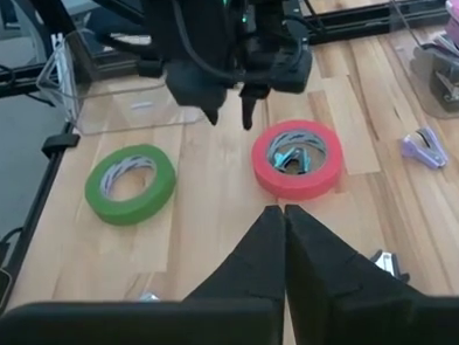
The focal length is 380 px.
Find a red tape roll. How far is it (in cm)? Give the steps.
Pixel: (293, 187)
Edges: (252, 160), (342, 160)
Size in pixels = 342 - 252 = 90 px
True size ≈ 11.6 cm
Depth = focal length * true size / size in pixels = 380 * 11.6 / 90 = 49.0 cm
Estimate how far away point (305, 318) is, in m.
0.080
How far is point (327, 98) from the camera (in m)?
0.595
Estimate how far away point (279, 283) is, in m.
0.063
